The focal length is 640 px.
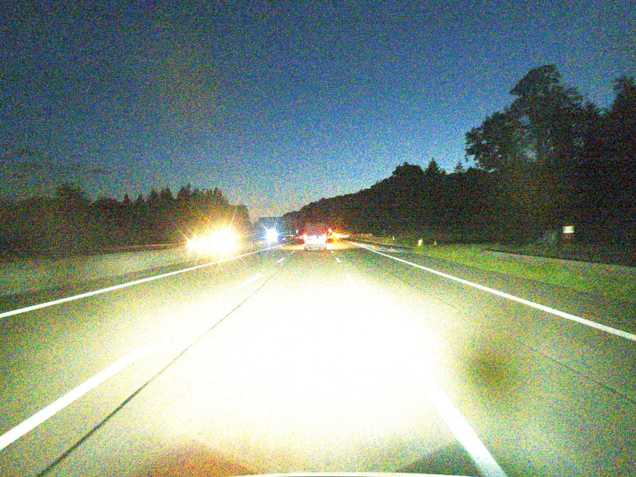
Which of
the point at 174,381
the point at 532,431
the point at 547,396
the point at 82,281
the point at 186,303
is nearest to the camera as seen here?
the point at 532,431

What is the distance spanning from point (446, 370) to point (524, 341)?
2.67m

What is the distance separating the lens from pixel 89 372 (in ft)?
24.2

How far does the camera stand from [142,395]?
626 centimetres

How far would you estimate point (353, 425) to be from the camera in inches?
213

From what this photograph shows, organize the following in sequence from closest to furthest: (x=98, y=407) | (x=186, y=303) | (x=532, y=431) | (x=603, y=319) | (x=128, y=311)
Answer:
(x=532, y=431) → (x=98, y=407) → (x=603, y=319) → (x=128, y=311) → (x=186, y=303)

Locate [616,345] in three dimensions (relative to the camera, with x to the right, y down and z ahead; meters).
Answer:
(4.41, 1.51, 9.45)

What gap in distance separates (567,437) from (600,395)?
1.62 m

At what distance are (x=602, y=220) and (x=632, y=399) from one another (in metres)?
52.5

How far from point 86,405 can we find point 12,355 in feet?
10.2

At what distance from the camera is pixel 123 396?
624cm

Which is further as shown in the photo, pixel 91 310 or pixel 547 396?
pixel 91 310

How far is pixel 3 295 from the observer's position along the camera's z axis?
16322 millimetres

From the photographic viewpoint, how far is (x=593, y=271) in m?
19.7

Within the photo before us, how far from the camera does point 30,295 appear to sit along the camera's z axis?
16.8 metres

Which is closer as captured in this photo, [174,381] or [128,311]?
[174,381]

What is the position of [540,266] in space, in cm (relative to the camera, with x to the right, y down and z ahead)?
(867, 105, 2500)

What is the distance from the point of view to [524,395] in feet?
20.9

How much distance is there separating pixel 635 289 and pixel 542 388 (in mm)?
11165

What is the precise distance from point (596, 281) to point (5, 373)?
16328mm

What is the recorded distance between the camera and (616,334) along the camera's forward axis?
1058cm

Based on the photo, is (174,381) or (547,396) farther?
(174,381)

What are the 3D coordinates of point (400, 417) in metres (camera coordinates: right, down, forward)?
(0.73, 1.51, 5.68)
